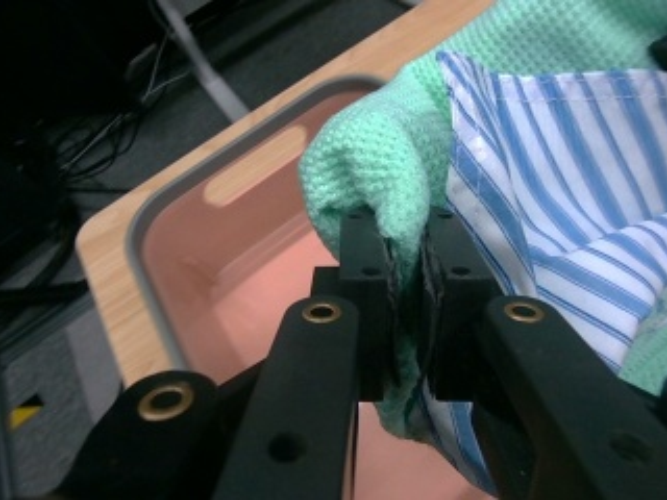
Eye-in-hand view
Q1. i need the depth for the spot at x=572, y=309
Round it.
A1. 10cm.

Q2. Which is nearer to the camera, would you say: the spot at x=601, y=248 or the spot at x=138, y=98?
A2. The spot at x=601, y=248.

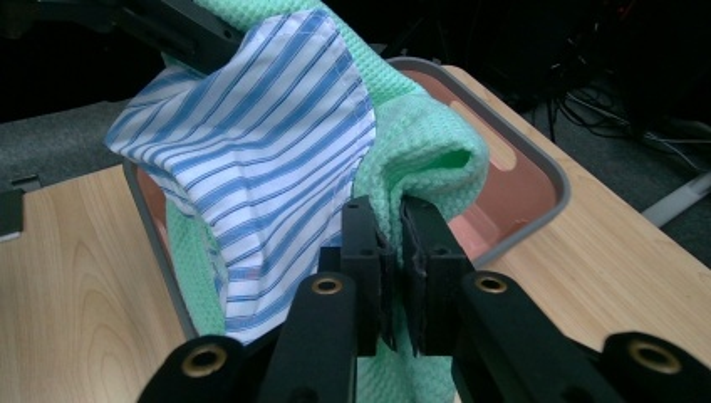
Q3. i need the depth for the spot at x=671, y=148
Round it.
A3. 147cm.

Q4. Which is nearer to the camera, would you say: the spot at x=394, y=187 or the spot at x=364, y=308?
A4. The spot at x=364, y=308.

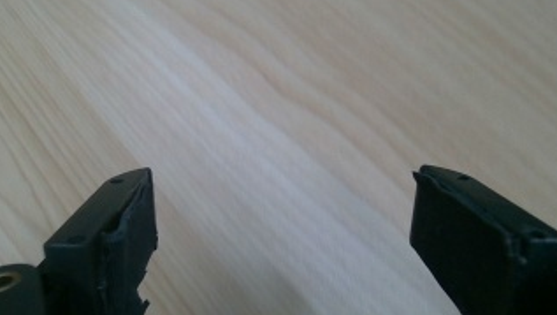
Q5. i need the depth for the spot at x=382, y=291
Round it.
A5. 14cm.

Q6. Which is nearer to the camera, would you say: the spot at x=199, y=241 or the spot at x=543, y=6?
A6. The spot at x=199, y=241.

